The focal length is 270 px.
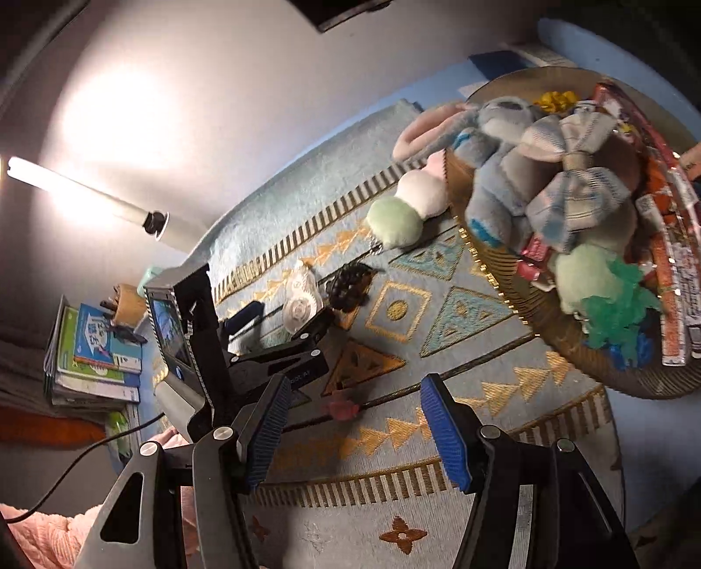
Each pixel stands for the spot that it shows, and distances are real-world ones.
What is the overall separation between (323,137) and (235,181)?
0.16 metres

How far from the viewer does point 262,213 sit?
357 millimetres

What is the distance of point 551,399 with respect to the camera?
15.4 cm

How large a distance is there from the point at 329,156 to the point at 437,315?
0.835ft

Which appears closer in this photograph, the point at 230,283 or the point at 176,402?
the point at 176,402

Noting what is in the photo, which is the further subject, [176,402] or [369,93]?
[369,93]

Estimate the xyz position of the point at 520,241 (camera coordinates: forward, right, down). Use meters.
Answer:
(0.140, 0.104, -0.039)

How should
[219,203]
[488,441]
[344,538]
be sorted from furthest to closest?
[219,203] → [344,538] → [488,441]

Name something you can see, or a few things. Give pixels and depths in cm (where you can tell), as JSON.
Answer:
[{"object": "plaid bow", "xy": [578, 175]}, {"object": "blue plush rabbit", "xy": [495, 184], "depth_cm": 14.0}, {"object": "gold-rimmed basket", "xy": [495, 263], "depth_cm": 14.2}, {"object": "lamp", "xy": [88, 193]}, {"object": "green toy", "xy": [614, 307]}]

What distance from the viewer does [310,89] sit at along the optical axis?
28.1 cm

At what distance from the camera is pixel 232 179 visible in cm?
36.9

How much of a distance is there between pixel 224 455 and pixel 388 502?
0.20 meters

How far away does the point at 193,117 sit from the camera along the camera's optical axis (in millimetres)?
255

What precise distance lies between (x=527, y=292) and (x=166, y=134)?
0.45 m

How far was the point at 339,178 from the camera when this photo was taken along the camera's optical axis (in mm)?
314

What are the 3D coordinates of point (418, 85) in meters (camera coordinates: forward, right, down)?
(0.294, 0.098, -0.325)

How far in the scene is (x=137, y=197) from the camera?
31.4 centimetres

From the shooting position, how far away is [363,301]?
25.7cm
